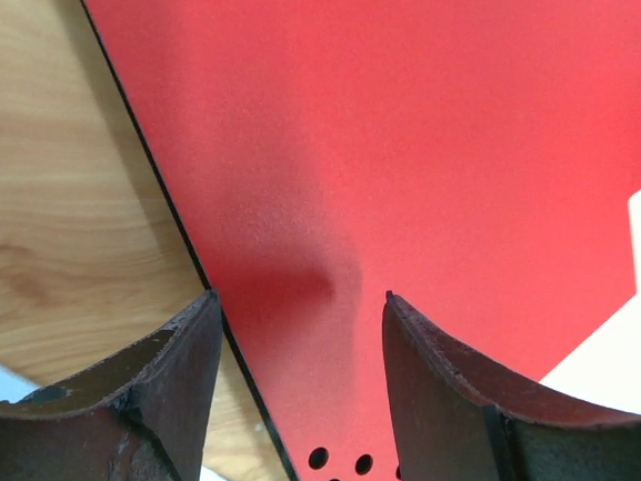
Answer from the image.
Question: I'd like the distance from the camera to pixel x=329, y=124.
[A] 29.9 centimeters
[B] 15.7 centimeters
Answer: [B] 15.7 centimeters

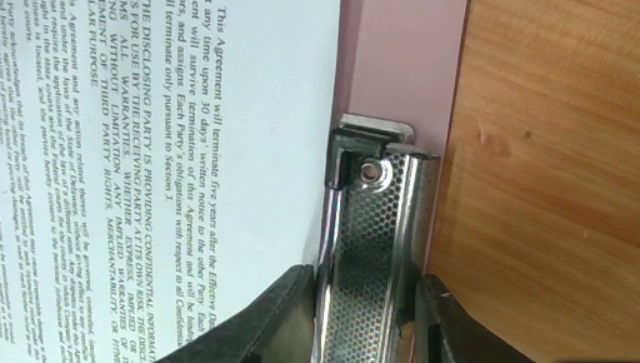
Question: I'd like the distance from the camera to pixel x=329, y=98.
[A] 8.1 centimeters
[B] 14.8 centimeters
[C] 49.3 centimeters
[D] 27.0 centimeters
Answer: [B] 14.8 centimeters

